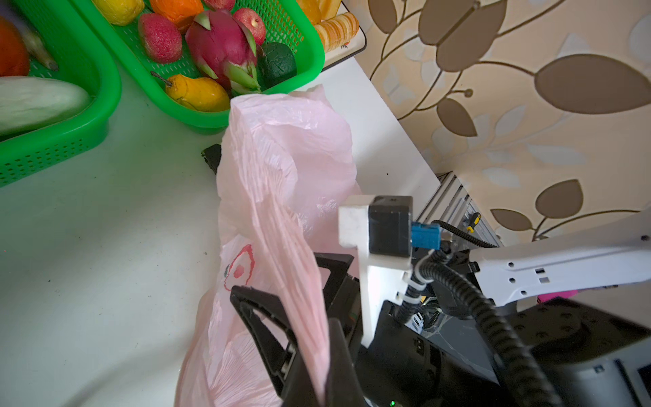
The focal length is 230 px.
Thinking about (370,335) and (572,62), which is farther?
(572,62)

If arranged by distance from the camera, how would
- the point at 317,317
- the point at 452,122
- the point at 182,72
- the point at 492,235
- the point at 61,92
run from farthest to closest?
the point at 492,235
the point at 452,122
the point at 182,72
the point at 61,92
the point at 317,317

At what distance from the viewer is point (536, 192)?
0.503 m

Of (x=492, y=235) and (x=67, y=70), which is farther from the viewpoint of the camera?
(x=492, y=235)

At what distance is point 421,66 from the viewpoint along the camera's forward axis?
521mm

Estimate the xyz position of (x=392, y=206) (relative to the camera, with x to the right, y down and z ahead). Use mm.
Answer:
(38, 2, 126)

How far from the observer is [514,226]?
1.894 ft

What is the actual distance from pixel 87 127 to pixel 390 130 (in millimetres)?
504

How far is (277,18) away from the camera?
38.2 cm

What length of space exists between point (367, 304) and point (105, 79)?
313 mm

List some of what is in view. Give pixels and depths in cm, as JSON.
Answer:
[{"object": "green plastic fruit basket", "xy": [314, 66], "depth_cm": 35.3}]

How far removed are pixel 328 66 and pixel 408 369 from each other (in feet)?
1.650

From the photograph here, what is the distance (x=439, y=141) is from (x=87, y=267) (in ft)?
2.272

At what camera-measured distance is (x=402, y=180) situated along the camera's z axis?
1.678 ft

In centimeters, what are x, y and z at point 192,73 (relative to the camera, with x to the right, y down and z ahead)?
(-20.7, -19.0, 35.4)

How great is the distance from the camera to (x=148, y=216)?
29.2 cm

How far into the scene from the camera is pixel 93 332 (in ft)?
0.810

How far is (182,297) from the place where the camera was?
28.8 cm
